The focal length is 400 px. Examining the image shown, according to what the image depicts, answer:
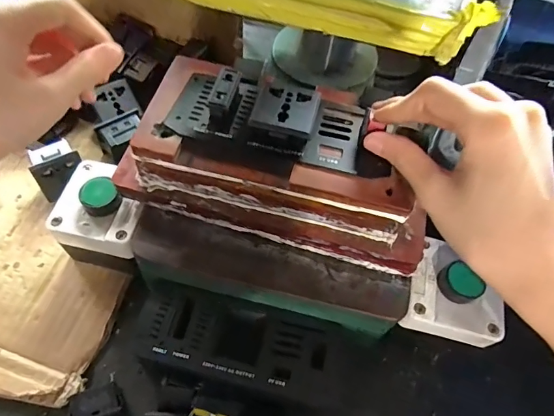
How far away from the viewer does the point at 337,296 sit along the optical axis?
27.0 centimetres

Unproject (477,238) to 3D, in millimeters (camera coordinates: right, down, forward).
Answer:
(98, 16, 203)

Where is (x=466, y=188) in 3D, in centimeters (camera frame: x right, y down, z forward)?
(9.3, -0.8, 20.8)

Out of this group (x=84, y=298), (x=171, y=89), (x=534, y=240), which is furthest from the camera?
(x=84, y=298)

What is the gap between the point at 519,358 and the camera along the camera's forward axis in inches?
12.19

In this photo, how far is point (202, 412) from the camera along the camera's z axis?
252mm

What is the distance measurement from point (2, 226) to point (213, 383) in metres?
0.23

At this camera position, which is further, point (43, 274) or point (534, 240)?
point (43, 274)

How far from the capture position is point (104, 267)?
12.92 inches

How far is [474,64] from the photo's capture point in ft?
1.17

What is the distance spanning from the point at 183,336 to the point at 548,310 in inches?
8.45

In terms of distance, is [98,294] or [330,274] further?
[98,294]

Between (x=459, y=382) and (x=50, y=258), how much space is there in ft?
1.12

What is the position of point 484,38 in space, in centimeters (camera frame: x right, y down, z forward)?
(17.8, -14.3, 37.6)

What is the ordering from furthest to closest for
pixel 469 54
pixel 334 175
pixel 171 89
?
1. pixel 469 54
2. pixel 171 89
3. pixel 334 175

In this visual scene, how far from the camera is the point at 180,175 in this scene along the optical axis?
27.2 centimetres

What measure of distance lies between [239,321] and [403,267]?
11.8 centimetres

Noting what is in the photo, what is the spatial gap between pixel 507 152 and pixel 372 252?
0.336 feet

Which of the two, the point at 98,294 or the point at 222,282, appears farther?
the point at 98,294

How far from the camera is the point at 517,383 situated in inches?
11.78

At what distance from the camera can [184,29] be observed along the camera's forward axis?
0.43 m

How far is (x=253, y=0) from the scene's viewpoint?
184 millimetres

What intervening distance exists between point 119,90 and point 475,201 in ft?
1.07
